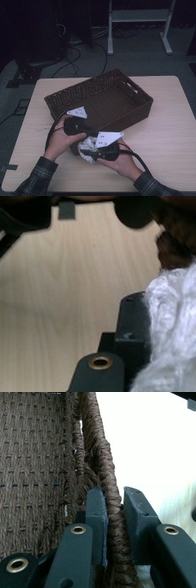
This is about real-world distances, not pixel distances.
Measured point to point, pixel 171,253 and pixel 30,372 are 13.7 cm apart.
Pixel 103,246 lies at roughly 32.0 cm from the camera.
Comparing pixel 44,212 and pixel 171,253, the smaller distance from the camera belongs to pixel 171,253.
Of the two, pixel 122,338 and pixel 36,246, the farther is pixel 36,246.
